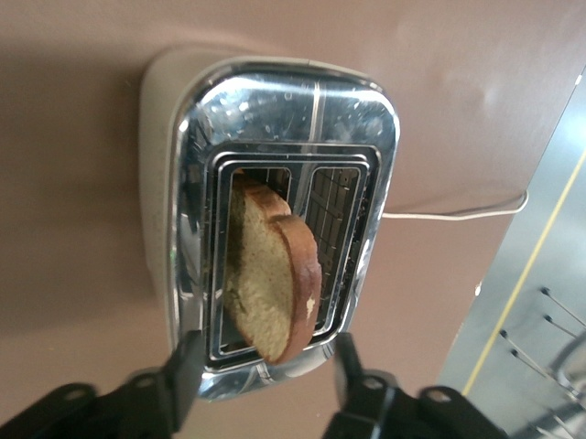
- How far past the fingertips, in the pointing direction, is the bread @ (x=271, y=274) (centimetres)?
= 4.7
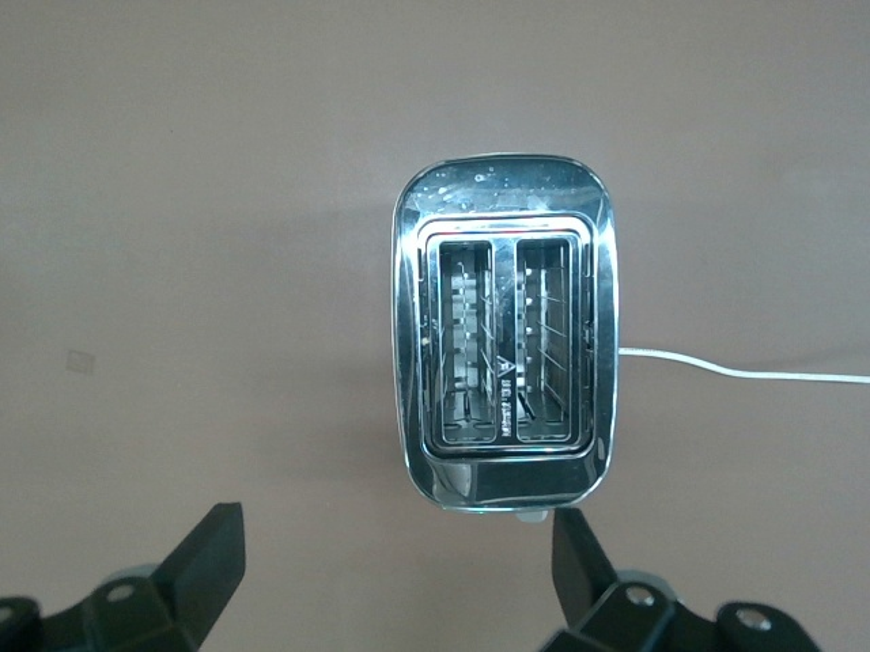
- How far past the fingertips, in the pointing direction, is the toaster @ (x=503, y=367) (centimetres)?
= 19.8
